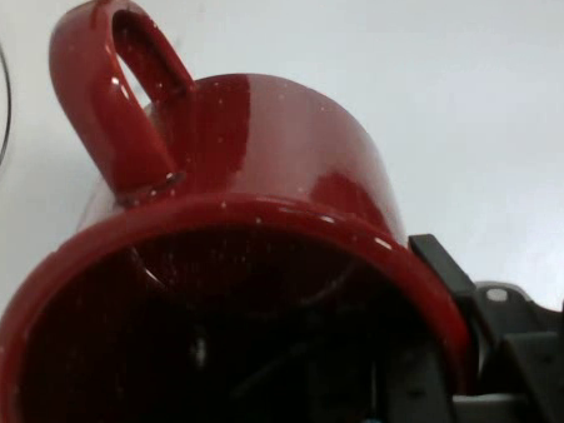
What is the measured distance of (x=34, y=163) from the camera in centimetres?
42.6

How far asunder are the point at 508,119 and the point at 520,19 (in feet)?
0.195

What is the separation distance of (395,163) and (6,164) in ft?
0.713

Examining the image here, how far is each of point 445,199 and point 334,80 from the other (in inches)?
3.62

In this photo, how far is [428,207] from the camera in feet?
1.378

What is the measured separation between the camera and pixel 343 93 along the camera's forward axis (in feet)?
1.407

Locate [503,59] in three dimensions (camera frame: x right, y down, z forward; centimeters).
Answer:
(12.6, -8.7, 43.1)

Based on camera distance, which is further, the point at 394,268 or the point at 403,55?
the point at 403,55

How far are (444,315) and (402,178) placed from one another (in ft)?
0.943

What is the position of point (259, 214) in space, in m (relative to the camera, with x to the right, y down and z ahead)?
(-0.004, 0.001, 0.129)

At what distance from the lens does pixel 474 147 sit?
0.426m

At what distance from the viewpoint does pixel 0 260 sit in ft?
1.385

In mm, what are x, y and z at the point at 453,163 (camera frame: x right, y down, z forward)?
(96, -27, 425)

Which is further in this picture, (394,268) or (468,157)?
(468,157)

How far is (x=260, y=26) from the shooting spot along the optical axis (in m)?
0.434

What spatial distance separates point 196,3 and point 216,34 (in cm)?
2.2

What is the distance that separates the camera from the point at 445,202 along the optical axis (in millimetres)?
421

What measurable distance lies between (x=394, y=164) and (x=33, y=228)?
0.670ft

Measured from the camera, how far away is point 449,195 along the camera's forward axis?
0.422 m

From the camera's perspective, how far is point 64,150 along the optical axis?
426mm

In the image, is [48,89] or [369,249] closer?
[369,249]
